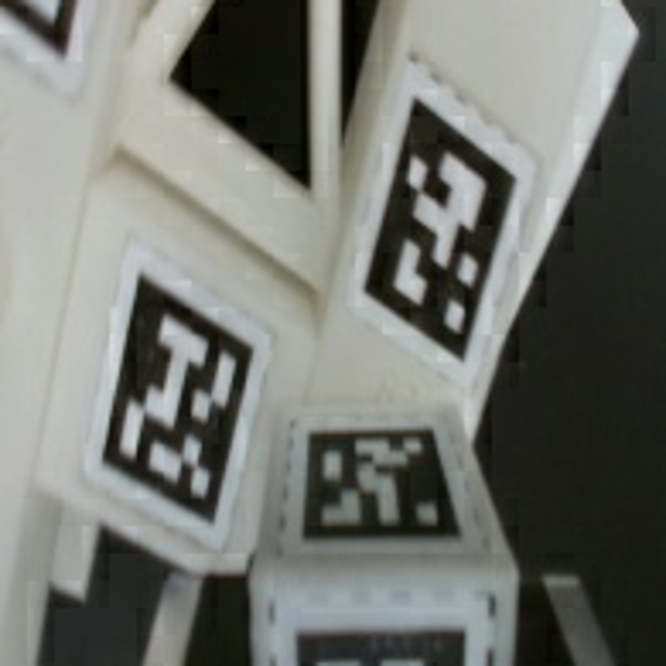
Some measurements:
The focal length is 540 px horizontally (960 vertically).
From the camera's point of view, which is nearer: the spot at (x=114, y=138) or the spot at (x=493, y=418)? Answer: the spot at (x=114, y=138)
distance from camera to the spot at (x=162, y=268)? Answer: around 9.3 centimetres
Nearer to camera: the spot at (x=640, y=254), or the spot at (x=401, y=46)? Answer: the spot at (x=401, y=46)
